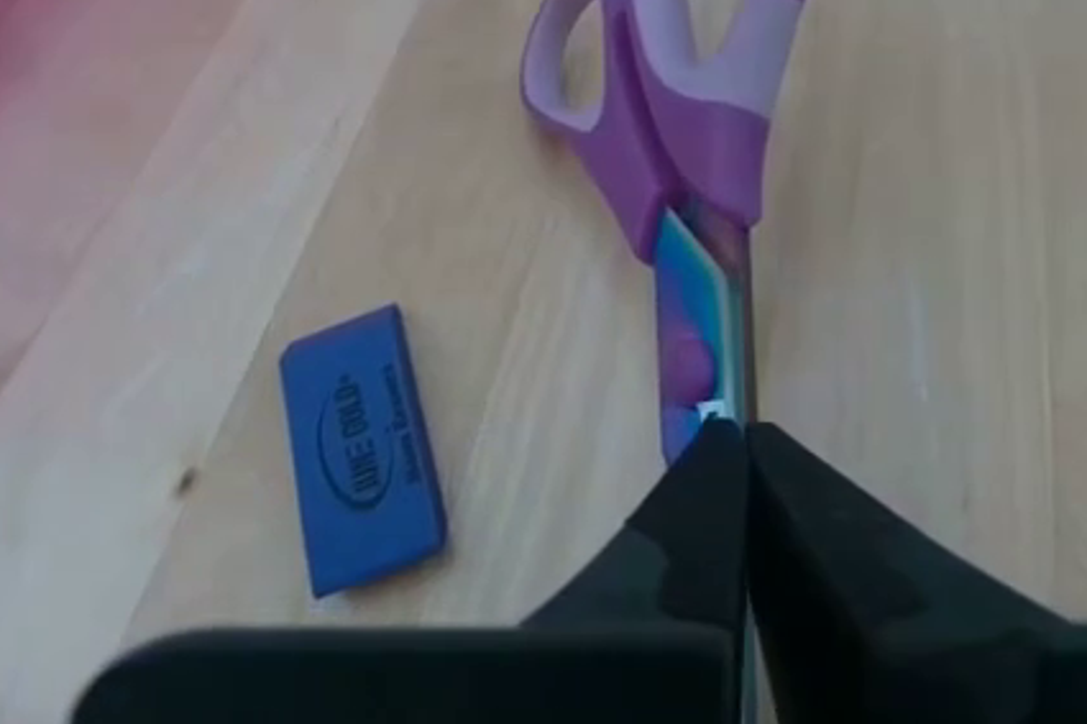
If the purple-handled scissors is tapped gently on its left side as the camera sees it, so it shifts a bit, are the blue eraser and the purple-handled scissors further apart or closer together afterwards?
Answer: further apart
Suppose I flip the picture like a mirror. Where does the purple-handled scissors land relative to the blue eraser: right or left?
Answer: left
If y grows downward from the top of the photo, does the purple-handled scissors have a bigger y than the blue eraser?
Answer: no
